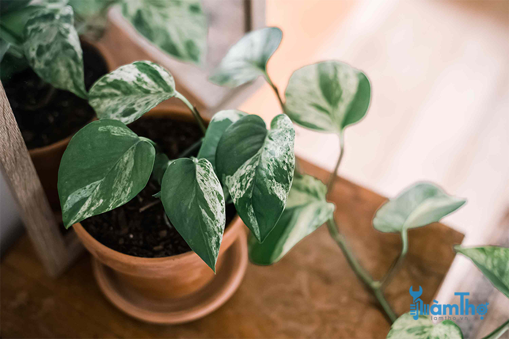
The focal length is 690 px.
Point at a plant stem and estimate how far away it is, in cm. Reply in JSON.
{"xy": [349, 252], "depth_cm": 63.8}
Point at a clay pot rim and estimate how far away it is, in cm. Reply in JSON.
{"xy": [145, 260], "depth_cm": 52.9}
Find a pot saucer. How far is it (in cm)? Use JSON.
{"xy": [181, 304], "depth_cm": 63.2}
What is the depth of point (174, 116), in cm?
61.9
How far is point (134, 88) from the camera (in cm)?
51.0
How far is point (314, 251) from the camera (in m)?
0.67
